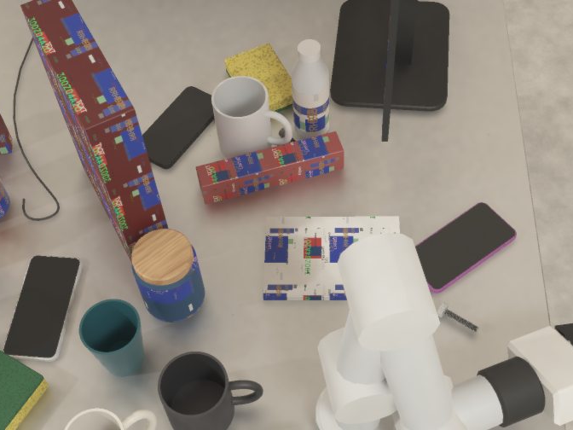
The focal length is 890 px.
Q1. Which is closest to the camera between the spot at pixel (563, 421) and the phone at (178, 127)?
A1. The spot at pixel (563, 421).

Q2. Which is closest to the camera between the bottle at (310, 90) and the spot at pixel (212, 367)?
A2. The spot at pixel (212, 367).

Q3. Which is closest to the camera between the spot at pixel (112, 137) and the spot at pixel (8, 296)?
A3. The spot at pixel (112, 137).

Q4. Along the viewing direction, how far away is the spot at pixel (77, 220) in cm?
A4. 120.8 cm.

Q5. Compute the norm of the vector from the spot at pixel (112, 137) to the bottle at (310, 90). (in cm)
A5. 34.6 cm.

